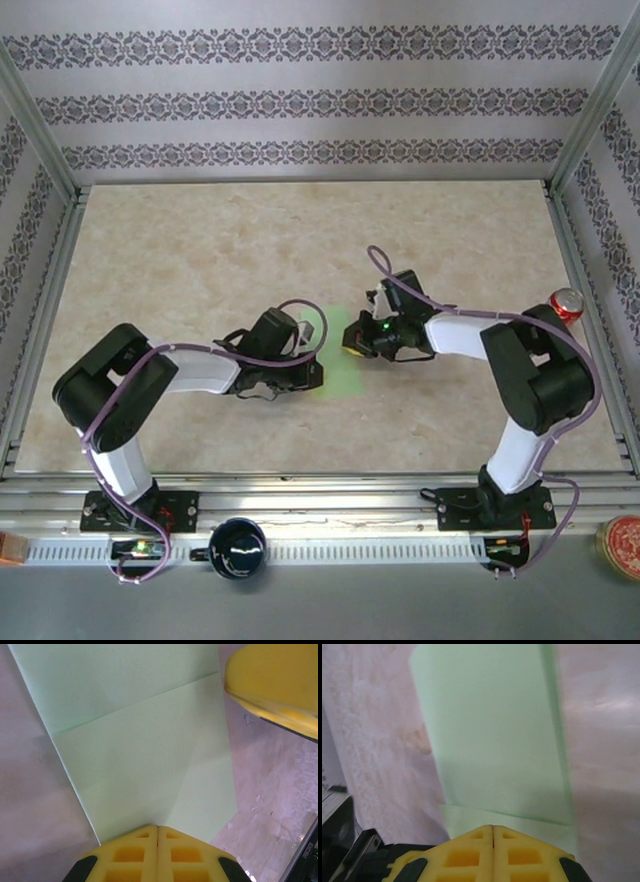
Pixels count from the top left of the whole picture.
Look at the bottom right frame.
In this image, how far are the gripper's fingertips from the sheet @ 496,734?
48 mm
